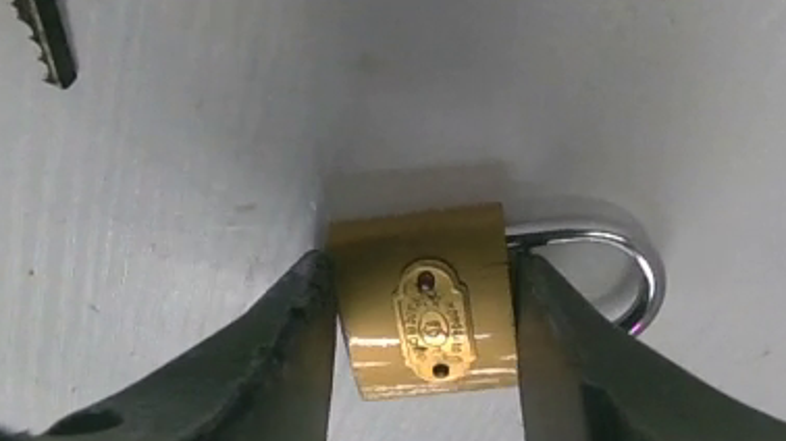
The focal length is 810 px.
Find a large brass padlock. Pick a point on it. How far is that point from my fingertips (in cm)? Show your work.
Where the fingertips would meet: at (427, 270), depth ≈ 14.9 cm
Large brass padlock: at (421, 277), depth ≈ 13.9 cm
Ahead = object depth - fingertip depth = 13.9 - 14.9 = -1.0 cm
Right of the fingertips ≈ -0.1 cm
Down from the fingertips ≈ 0.0 cm
Total distance = sqrt(ahead^2 + right^2 + down^2) = sqrt((-1.0)^2 + (-0.1)^2 + 0.0^2) = 1.0 cm
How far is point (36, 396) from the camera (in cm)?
16.8
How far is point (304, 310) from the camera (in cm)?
11.2
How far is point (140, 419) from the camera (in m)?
0.073
